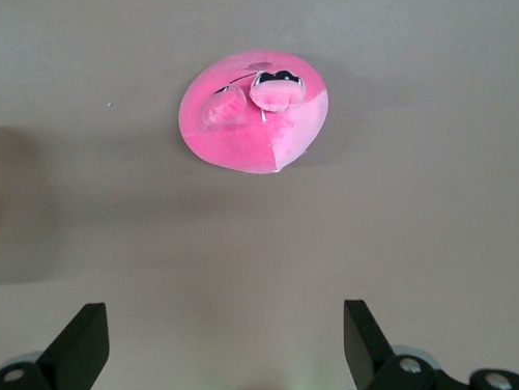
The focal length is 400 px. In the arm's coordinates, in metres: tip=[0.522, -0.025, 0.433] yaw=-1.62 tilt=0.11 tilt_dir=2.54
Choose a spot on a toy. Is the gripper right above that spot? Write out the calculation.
Toy: at (254, 109)
Going straight down, the gripper lands at: (256, 159)
Error right in the picture ≈ 0.000 m
Error up in the picture ≈ 0.059 m
Picture right, in the arm's axes = (cos(yaw), sin(yaw)) = (cos(-1.62), sin(-1.62)) = (-0.049, -0.999)
Picture up, in the arm's axes = (-sin(yaw), cos(yaw)) = (0.999, -0.049)
Move = error right × picture right + error up × picture up = 0.000 × (-0.049, -0.999) + 0.059 × (0.999, -0.049) = (0.059, -0.003) m
New position = tip + move = (0.522, -0.025) + (0.059, -0.003) = (0.581, -0.028) m
Distance to move = √(0.059² + (-0.003)²) = 0.059 m
Lined up (within 0.02 m)? 0.059 ≥ 0.02, so no
